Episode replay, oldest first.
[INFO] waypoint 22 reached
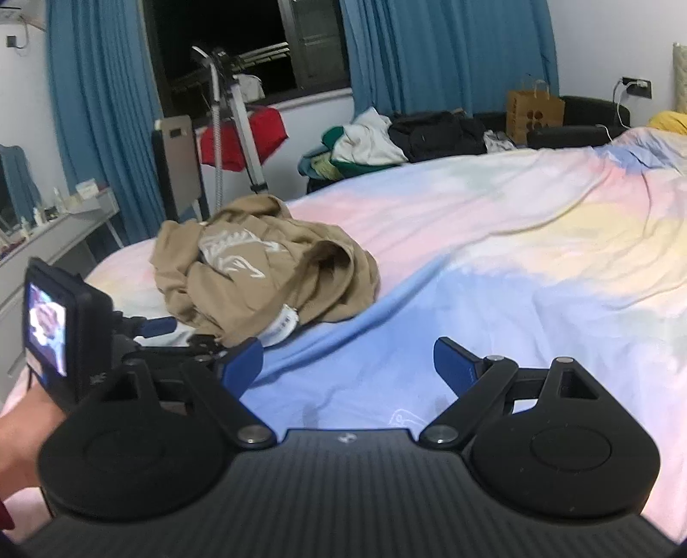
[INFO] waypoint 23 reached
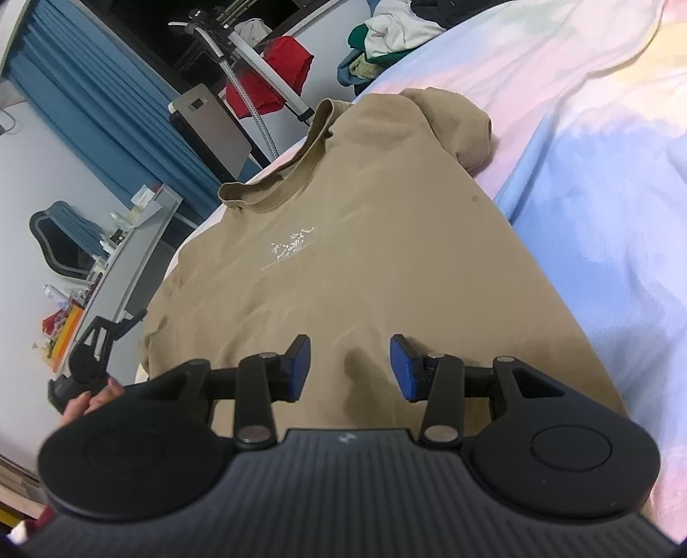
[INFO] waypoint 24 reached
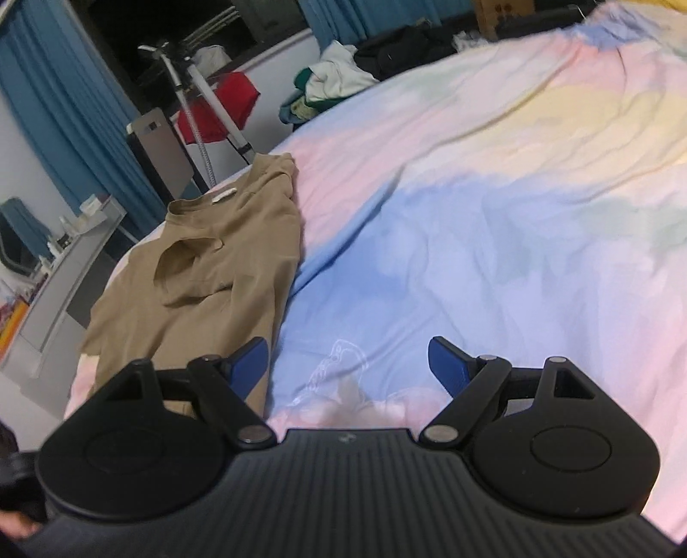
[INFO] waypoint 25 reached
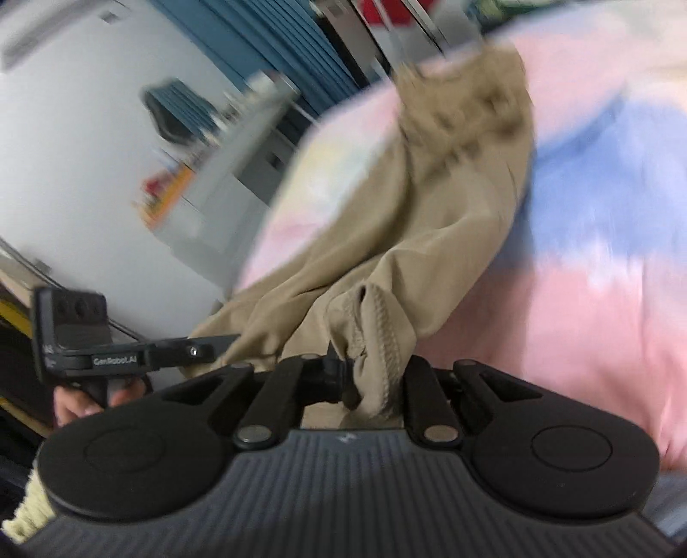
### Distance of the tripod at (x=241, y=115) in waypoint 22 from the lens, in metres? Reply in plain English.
Seen from the camera, the tripod at (x=241, y=115) in waypoint 22 lies at a depth of 1.0 m.

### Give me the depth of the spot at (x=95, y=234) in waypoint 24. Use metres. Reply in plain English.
In camera coordinates, the spot at (x=95, y=234) in waypoint 24 has a depth of 1.4 m.

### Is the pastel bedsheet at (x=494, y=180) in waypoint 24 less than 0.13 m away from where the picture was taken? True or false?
false

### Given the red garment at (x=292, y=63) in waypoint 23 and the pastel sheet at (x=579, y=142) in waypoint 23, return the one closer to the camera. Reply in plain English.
Between the red garment at (x=292, y=63) in waypoint 23 and the pastel sheet at (x=579, y=142) in waypoint 23, the one more in the foreground is the pastel sheet.

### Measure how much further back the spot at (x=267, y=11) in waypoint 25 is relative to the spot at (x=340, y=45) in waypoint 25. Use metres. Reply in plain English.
Depth-wise, the spot at (x=267, y=11) in waypoint 25 exceeds the spot at (x=340, y=45) in waypoint 25 by 0.5 m.

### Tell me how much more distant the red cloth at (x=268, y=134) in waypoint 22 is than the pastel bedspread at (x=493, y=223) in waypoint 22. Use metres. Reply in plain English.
From the viewpoint, the red cloth at (x=268, y=134) in waypoint 22 is farther than the pastel bedspread at (x=493, y=223) in waypoint 22 by approximately 0.9 m.

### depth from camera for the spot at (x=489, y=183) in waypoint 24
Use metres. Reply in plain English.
The range from the camera to the spot at (x=489, y=183) in waypoint 24 is 0.3 m.

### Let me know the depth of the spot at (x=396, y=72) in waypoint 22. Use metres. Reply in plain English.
From where the picture was taken, the spot at (x=396, y=72) in waypoint 22 is about 1.4 m away.

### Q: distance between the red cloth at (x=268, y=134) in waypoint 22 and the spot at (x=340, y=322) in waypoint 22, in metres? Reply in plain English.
The real-world distance between the red cloth at (x=268, y=134) in waypoint 22 and the spot at (x=340, y=322) in waypoint 22 is approximately 1.2 m.

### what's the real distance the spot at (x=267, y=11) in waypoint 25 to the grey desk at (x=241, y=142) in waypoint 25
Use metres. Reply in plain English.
Taking depth into account, the spot at (x=267, y=11) in waypoint 25 and the grey desk at (x=241, y=142) in waypoint 25 are 1.0 m apart.

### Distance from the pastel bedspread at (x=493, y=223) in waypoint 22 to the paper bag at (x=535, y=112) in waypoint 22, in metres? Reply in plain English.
Going straight from the paper bag at (x=535, y=112) in waypoint 22 to the pastel bedspread at (x=493, y=223) in waypoint 22 covers 1.4 m.

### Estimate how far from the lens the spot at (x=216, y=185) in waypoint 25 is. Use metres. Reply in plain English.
From where the picture was taken, the spot at (x=216, y=185) in waypoint 25 is about 1.4 m away.

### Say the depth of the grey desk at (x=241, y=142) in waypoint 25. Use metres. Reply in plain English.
The z-distance from the camera to the grey desk at (x=241, y=142) in waypoint 25 is 1.5 m.

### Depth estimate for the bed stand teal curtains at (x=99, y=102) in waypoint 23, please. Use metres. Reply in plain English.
The scene depth at the bed stand teal curtains at (x=99, y=102) in waypoint 23 is 1.3 m.

